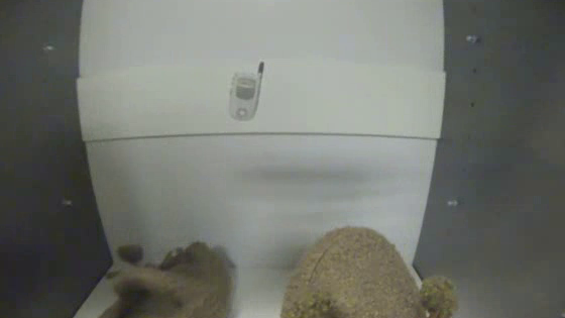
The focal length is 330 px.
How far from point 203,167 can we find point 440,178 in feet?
0.722

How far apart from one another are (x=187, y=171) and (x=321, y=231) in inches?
5.83

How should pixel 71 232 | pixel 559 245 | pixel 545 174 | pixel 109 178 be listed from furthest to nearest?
pixel 109 178 → pixel 71 232 → pixel 545 174 → pixel 559 245

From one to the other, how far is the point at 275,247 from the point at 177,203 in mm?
114

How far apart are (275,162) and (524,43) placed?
232 mm

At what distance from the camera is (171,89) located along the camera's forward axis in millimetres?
282

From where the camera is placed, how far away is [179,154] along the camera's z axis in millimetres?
300

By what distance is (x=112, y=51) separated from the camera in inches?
10.64

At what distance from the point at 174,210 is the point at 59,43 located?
224mm

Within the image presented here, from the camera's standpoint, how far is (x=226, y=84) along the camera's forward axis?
0.926 ft

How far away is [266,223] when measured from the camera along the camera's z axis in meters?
0.320

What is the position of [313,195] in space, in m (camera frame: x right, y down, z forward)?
(0.029, 0.039, 0.310)

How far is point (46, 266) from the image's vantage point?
0.210 meters

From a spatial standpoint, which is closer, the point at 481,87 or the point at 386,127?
the point at 481,87

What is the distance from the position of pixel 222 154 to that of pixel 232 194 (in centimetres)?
4.5

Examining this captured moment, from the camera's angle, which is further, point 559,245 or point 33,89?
point 33,89

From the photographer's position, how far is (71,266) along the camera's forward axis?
246 mm

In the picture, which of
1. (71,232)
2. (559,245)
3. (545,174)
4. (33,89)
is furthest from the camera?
(71,232)

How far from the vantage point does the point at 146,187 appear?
309 mm

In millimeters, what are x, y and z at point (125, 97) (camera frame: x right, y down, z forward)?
(-146, -72, 283)

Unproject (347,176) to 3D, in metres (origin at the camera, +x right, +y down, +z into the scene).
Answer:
(0.060, 0.017, 0.304)

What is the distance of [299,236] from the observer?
323mm
